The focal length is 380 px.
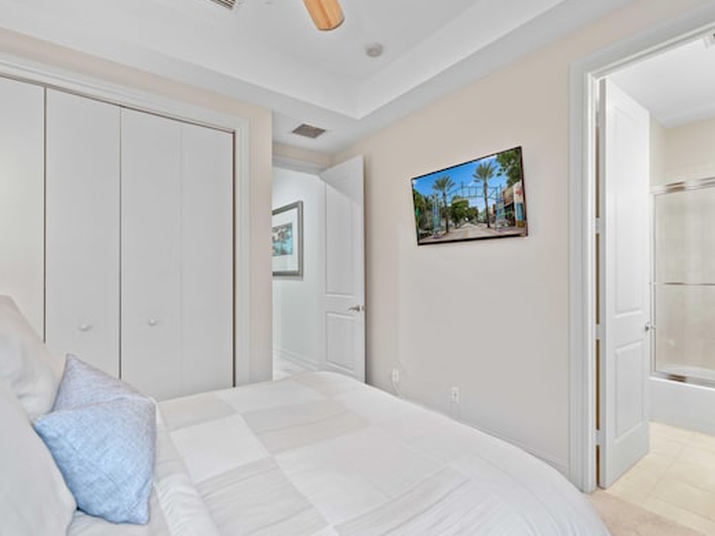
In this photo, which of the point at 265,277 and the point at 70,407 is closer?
the point at 70,407

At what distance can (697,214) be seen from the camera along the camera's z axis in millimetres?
3316

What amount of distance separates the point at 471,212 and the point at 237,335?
1.86 meters

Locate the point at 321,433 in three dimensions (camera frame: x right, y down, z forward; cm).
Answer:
(-12, 57, 131)

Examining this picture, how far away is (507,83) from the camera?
2.35 meters

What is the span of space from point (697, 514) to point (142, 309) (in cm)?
321

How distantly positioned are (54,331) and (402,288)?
2288 millimetres

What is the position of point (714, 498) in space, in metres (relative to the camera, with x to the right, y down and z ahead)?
(1.89, 1.22, 1.95)

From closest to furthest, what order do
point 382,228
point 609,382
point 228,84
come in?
point 609,382 < point 228,84 < point 382,228

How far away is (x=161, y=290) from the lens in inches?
97.6

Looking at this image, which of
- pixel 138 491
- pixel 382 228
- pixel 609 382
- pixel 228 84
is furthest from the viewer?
pixel 382 228

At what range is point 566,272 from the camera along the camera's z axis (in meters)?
2.07

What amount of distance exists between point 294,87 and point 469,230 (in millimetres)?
1605

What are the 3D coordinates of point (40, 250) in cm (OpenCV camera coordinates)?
(-170, -10, 211)

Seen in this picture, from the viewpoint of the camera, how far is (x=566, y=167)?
2.06 metres

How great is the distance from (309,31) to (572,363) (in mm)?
2484

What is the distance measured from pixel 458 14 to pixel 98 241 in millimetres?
2484

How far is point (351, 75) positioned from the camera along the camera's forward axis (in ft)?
9.48

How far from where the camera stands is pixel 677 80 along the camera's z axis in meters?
2.63

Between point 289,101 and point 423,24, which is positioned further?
point 289,101

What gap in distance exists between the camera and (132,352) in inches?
93.5

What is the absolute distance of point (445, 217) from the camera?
108 inches

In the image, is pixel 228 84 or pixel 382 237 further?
pixel 382 237
